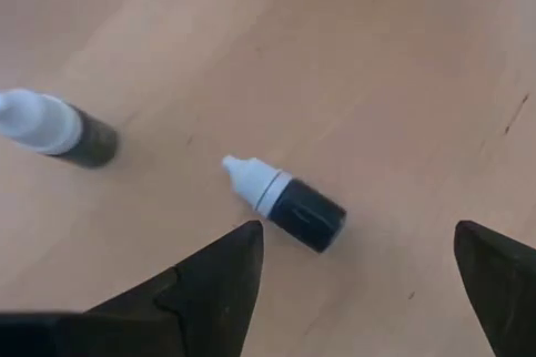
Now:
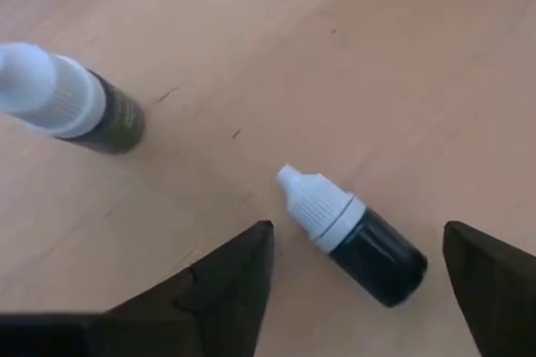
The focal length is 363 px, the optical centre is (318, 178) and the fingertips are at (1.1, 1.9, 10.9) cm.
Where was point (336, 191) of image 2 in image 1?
[267, 168]
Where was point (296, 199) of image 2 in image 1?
[237, 180]
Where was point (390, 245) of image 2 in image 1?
[313, 204]
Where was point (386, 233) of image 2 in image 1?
[310, 195]
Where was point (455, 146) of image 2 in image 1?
[365, 124]
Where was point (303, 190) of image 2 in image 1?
[241, 172]
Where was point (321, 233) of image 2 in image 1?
[258, 202]
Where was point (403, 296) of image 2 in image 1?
[330, 243]
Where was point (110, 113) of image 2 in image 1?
[86, 134]
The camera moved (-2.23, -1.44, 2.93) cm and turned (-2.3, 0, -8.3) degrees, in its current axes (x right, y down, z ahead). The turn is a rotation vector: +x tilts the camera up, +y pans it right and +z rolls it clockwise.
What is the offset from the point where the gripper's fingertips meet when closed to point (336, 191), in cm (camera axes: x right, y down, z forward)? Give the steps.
Same point in image 1: (267, 168)
Lens distortion: small
Corrected for the turn = (267, 168) rotated by (2.3, 0, 8.3) degrees = (270, 146)
Parallax in x = 270 - 336 = -66 px
Pixels from centre = 270 - 318 = -48 px
Depth = (focal length × move right - pixels from centre × move ahead) / parallax = (363 × (-2.23) - (-48) × 2.93) / (-66) = (-809.49 - (-140.64)) / (-66) = -668.85 / (-66) = 10.1 cm
Right of the camera = (x - centre x) × depth / focal length = (336 - 318) × 10.1 / 363 = 0.5 cm
Down from the camera = (y - centre y) × depth / focal length = (191 - 178) × 10.1 / 363 = 0.4 cm
Offset = (right, down, depth) - fingertips = (0.5, 0.4, 10.1) - (1.1, 1.9, 10.9) = (-0.6, -1.5, -0.8) cm
Between the fingers? maybe
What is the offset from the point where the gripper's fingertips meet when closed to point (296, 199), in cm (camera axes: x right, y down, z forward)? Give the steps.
Same point in image 1: (237, 180)
Lens distortion: small
Corrected for the turn = (237, 180) rotated by (2.3, 0, 8.3) degrees = (239, 154)
Parallax in x = 239 - 296 = -57 px
Pixels from centre = 239 - 318 = -79 px
Depth = (focal length × move right - pixels from centre × move ahead) / parallax = (363 × (-2.23) - (-79) × 2.93) / (-57) = (-809.49 - (-231.47)) / (-57) = -578.02 / (-57) = 10.1 cm
Right of the camera = (x - centre x) × depth / focal length = (296 - 318) × 10.1 / 363 = -0.6 cm
Down from the camera = (y - centre y) × depth / focal length = (199 - 178) × 10.1 / 363 = 0.6 cm
Offset = (right, down, depth) - fingertips = (-0.6, 0.6, 10.1) - (1.1, 1.9, 10.9) = (-1.7, -1.3, -0.8) cm
Between the fingers? maybe
